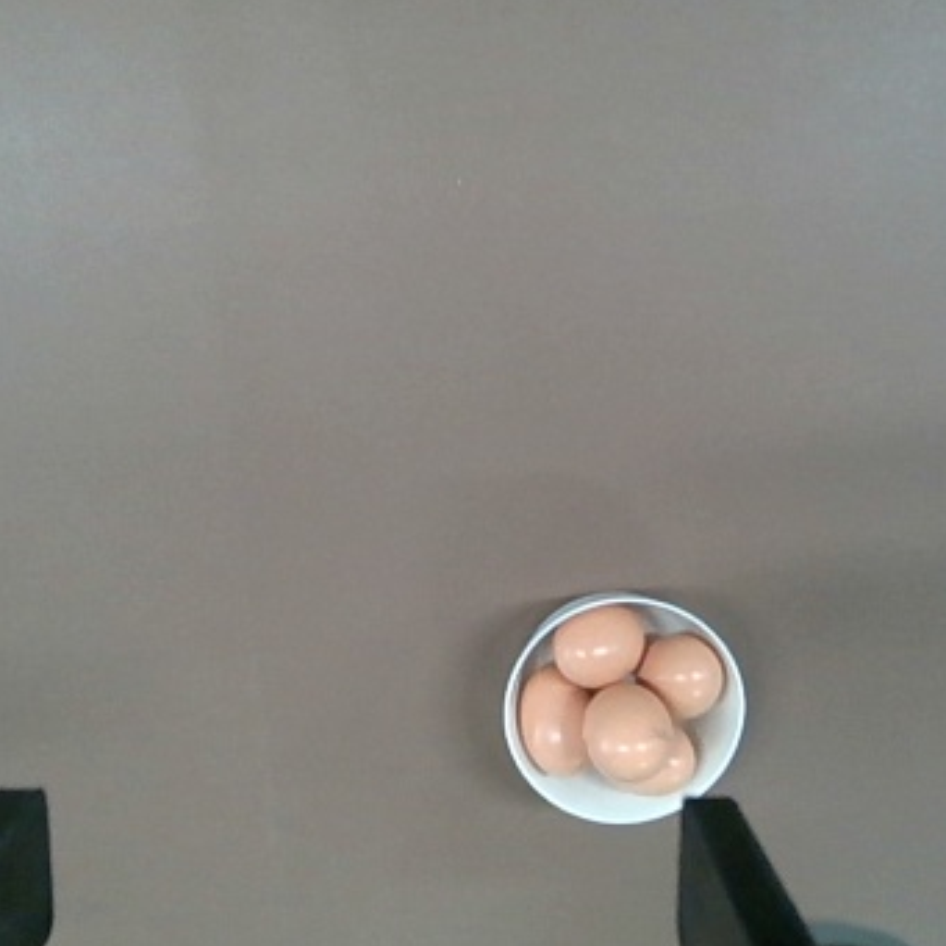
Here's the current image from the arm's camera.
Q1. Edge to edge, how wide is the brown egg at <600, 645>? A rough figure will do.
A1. 3 cm

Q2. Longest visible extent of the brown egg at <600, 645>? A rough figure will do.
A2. 5 cm

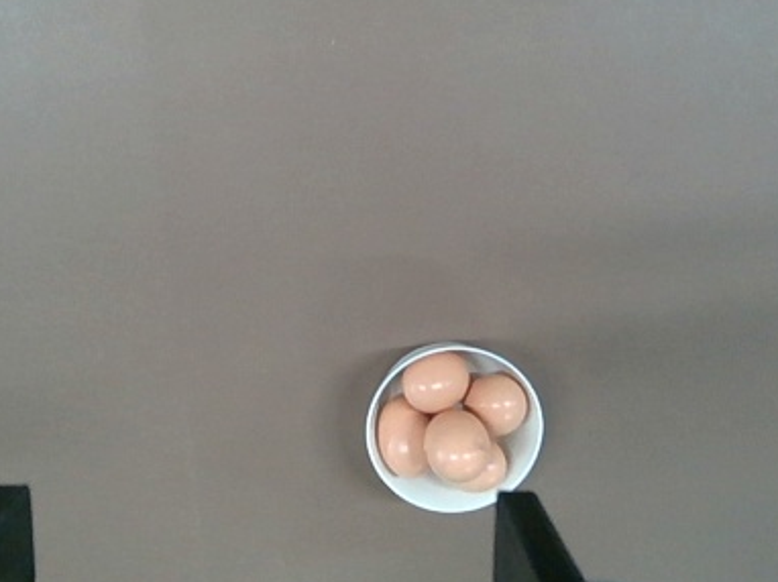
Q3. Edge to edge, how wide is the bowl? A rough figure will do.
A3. 12 cm

